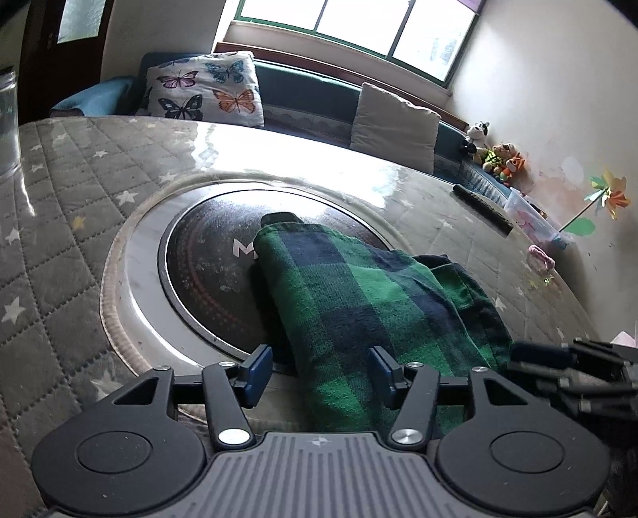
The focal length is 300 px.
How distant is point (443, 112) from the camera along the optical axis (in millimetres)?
2087

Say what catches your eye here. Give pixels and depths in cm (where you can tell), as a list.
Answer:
- quilted grey star-print cover (60, 207)
- glass jar (8, 128)
- black remote (483, 205): 57.7 cm
- dark hotplate (211, 271): 22.5 cm

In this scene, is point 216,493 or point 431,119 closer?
point 216,493

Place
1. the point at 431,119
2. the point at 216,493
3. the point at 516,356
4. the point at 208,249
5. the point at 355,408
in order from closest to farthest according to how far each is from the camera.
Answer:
the point at 216,493 < the point at 355,408 < the point at 516,356 < the point at 208,249 < the point at 431,119

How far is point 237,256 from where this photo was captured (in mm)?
247

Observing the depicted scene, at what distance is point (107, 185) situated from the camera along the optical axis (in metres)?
0.252

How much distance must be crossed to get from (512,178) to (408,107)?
88.5 centimetres

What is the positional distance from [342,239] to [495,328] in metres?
0.155

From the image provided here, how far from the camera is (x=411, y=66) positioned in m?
2.179

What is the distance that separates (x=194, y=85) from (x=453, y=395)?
1.632m

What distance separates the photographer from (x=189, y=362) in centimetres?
16.5

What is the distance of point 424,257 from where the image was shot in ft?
0.951

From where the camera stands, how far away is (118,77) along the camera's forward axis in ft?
3.640

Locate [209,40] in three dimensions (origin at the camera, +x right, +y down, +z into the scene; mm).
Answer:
(-708, -1491, 1294)

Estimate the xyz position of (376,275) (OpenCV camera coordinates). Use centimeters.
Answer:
(4.1, -0.3, 22.6)

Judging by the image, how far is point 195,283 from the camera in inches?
8.30

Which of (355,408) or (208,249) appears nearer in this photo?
(355,408)

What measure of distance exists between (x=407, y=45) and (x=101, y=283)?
9.879 ft
